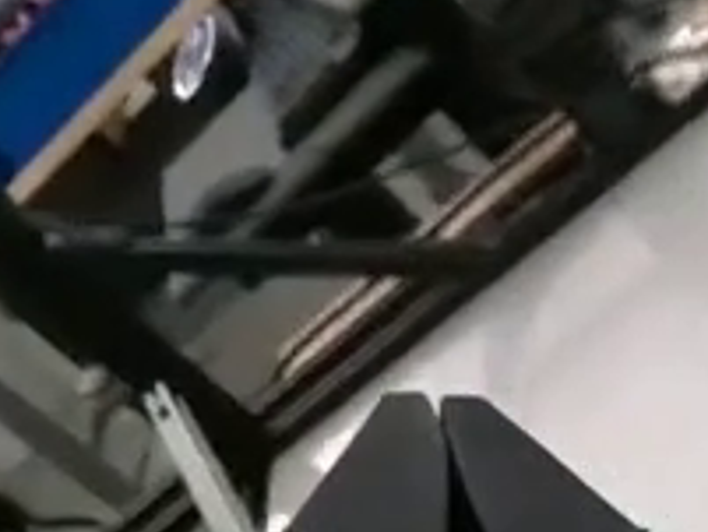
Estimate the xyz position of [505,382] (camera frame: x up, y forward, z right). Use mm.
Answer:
(-62, 617, 80)

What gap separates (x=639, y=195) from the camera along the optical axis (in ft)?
2.107

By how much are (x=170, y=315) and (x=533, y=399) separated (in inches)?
14.56

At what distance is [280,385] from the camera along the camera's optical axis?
808 millimetres

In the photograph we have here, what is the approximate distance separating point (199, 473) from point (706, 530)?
398 mm

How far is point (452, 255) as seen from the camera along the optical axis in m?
0.733

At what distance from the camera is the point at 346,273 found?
0.796 metres

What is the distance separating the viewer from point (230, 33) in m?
1.792

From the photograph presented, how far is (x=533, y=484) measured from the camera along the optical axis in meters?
0.084

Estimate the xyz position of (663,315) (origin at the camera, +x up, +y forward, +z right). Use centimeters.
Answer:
(-2.4, 55.8, 14.9)

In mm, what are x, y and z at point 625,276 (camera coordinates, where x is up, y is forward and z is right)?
(-5, 600, 141)

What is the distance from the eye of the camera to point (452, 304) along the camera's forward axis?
0.714 metres

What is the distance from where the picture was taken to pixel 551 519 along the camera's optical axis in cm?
7.8

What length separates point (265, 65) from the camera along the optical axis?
1.553m

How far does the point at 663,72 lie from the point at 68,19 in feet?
6.346
